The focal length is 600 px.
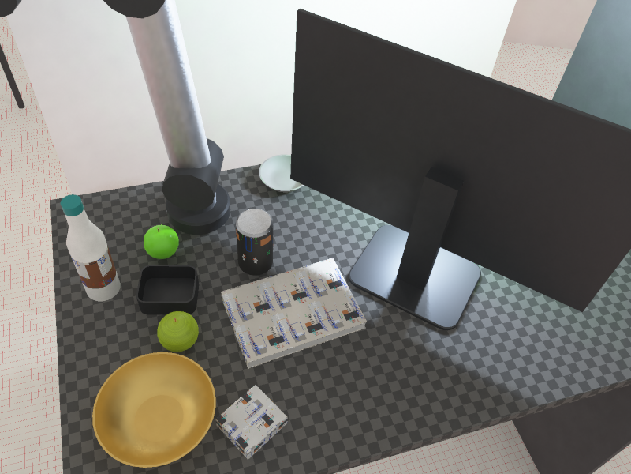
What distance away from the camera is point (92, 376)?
0.982 meters

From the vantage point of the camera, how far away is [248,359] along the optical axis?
995 mm

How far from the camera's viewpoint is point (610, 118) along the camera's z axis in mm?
1286

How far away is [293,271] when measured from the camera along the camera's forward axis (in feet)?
3.653

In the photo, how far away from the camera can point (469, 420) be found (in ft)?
3.194

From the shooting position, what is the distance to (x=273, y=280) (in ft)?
3.600

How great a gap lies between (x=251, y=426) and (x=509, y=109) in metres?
0.594

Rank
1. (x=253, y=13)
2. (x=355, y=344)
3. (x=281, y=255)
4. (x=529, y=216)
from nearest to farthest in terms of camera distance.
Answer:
(x=529, y=216), (x=355, y=344), (x=281, y=255), (x=253, y=13)

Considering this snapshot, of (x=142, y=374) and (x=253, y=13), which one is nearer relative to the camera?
(x=142, y=374)

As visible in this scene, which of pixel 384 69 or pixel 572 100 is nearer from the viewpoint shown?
pixel 384 69

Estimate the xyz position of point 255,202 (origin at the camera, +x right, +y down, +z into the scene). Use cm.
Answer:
(-12.5, -7.1, 124.4)

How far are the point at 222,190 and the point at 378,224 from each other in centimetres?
32.3

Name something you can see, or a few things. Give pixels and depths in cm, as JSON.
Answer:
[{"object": "tray", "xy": [167, 289], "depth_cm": 109.3}, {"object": "box", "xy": [252, 421], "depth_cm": 92.3}, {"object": "can", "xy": [255, 241], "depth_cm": 104.3}, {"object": "bowl", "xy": [278, 174], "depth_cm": 129.4}]

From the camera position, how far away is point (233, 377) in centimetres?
99.6

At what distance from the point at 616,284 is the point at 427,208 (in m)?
0.473

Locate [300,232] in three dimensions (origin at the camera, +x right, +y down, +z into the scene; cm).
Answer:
(-3.1, -0.9, 120.0)

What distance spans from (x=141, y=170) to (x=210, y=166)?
57.7 centimetres

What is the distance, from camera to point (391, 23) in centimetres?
148.8
